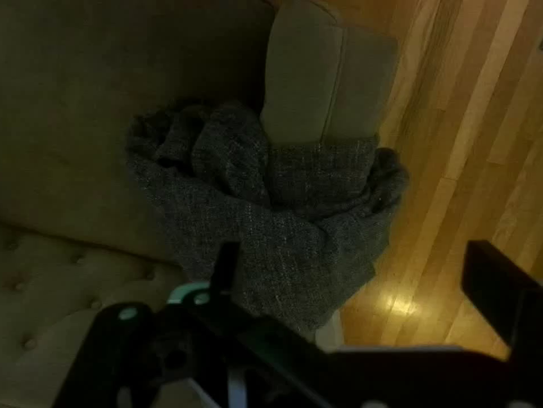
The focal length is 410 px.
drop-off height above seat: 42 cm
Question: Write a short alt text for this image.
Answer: Crumpled grey fabric draped over an armrest, seen from above in a dim room.

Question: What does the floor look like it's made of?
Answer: Wood planks

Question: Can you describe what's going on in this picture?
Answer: A dark grey cloth lies bunched up over the arm of an upholstered couch or chair with a tufted section. Shiny wooden flooring shows on the right. Black parts, probably the gripper's, stick into view along the bottom, and the lighting is dim.

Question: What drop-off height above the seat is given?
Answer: 42 cm

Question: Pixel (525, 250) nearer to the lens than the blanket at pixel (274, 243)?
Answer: No.

